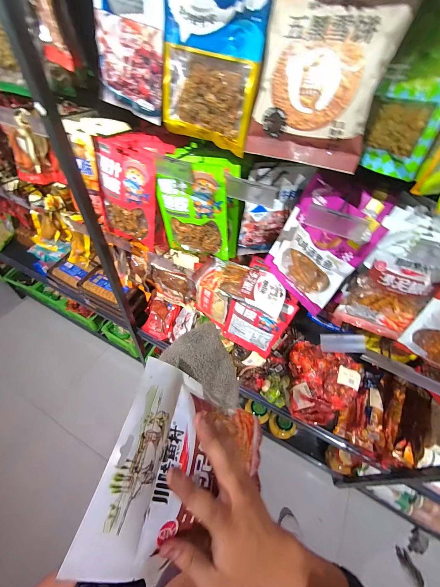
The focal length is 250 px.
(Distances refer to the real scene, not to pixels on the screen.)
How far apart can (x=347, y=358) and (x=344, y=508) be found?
0.804 meters

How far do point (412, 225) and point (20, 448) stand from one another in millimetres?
2664

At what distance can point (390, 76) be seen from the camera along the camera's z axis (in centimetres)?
38.3

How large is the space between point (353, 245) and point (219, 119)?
14.39 inches

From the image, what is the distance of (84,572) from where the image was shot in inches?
7.34

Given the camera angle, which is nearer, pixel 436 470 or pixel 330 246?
pixel 330 246

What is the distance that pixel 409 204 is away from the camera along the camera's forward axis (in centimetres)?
55.0

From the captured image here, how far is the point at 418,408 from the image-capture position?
0.924m

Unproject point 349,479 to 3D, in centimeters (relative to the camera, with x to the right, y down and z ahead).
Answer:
(62.8, 90.0, 121.4)

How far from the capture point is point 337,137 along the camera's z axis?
1.288ft

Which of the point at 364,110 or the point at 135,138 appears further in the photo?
the point at 135,138

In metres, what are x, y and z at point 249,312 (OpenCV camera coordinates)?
(0.095, 0.061, 0.810)

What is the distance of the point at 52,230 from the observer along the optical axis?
1.069 meters

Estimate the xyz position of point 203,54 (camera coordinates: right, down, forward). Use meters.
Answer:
(-0.029, -0.412, 0.433)

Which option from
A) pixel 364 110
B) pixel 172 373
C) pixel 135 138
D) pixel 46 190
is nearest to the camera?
pixel 172 373

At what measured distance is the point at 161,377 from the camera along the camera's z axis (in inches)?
10.19

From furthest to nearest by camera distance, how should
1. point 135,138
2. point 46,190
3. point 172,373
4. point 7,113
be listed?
1. point 46,190
2. point 7,113
3. point 135,138
4. point 172,373

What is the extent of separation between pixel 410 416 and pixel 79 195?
1.313 m

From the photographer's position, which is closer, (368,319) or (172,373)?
(172,373)

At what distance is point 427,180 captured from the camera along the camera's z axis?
398 mm

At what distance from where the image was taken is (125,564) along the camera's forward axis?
0.201 meters

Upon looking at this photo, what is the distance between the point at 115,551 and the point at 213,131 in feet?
2.022

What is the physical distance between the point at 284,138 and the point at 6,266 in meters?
2.082
